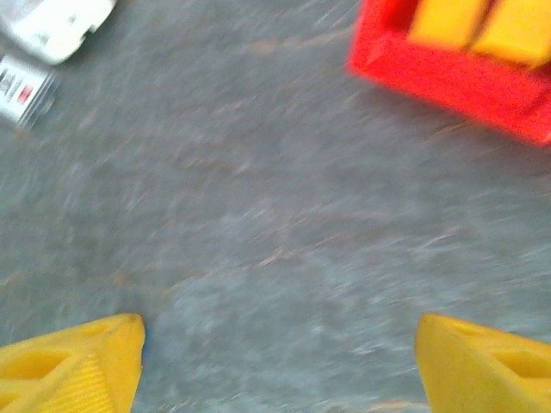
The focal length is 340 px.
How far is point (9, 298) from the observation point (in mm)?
266

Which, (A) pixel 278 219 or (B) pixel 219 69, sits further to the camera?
(B) pixel 219 69

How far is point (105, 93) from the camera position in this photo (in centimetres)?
29.5

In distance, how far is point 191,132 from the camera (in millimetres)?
262

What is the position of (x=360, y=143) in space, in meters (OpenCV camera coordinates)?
(0.055, -0.041, 0.227)

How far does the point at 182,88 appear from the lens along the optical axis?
0.275 m

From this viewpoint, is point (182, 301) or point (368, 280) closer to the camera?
point (368, 280)

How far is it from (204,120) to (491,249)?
0.214 meters

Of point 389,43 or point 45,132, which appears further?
point 45,132

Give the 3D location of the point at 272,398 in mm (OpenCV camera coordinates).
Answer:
(-4, 118, 202)

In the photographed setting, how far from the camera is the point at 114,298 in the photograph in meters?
0.244

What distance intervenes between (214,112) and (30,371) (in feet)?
0.718

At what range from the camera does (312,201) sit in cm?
22.5

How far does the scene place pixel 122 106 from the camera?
286mm

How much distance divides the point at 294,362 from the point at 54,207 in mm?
229

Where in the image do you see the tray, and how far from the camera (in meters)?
[448,77], 0.183 meters

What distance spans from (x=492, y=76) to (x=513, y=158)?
0.057 meters

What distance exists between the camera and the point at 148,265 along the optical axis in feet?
0.799
